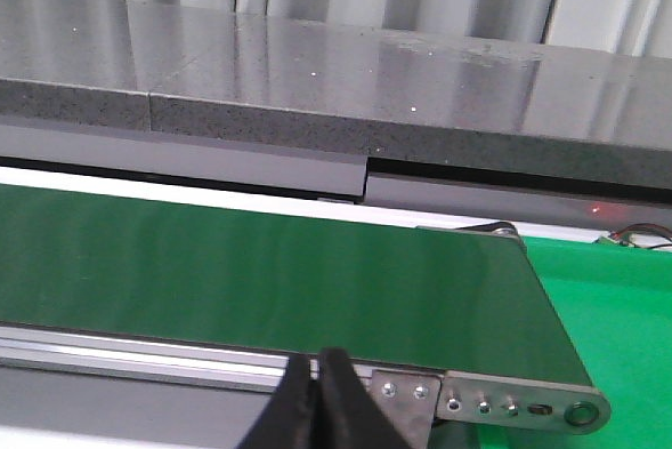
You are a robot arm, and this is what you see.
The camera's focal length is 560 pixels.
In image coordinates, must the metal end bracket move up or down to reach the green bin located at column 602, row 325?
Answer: up
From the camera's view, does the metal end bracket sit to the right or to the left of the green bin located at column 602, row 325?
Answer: left
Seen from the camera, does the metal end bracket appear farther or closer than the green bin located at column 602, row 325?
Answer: closer
